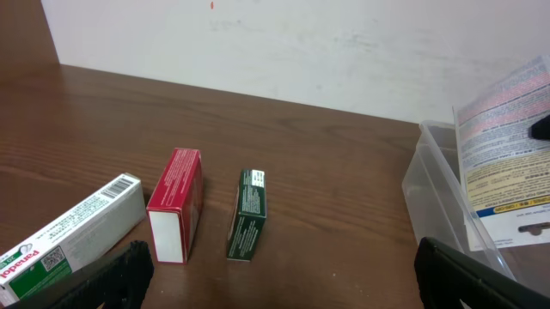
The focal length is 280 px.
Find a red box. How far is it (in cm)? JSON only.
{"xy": [174, 207], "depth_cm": 22.2}
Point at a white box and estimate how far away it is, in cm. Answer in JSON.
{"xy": [73, 240], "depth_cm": 21.7}
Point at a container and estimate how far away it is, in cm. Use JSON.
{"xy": [442, 213], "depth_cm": 28.1}
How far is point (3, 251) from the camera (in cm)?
24.8
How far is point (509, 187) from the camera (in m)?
0.241
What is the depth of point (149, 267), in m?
0.100
